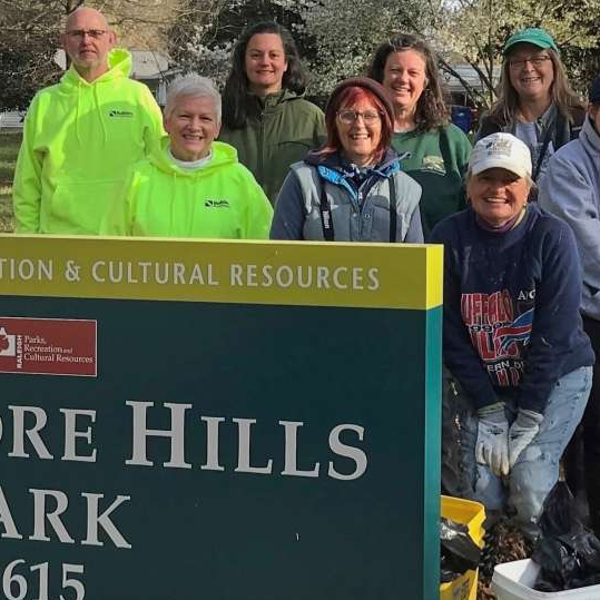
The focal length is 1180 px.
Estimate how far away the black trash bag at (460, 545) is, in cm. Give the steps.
Edge pixels: (444, 517), (444, 582)
Physical size ≈ 20.0 cm
Apparent size = 582 - 517 = 65 px
Depth = focal length · physical size / apparent size = 1180 · 20.0 / 65 = 363.1 cm
